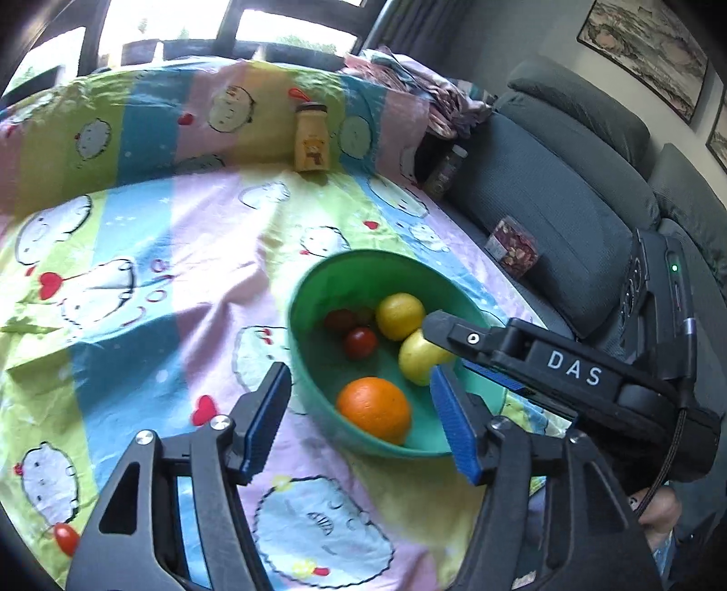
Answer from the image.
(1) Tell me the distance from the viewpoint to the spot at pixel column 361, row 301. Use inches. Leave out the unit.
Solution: 12.3
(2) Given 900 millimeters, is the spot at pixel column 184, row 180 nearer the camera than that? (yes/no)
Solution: Yes
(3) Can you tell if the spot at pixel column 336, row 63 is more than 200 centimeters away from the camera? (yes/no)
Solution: No
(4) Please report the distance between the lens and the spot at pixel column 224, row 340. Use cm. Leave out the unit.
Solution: 21.5
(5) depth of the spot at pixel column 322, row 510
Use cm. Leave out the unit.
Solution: 14.6
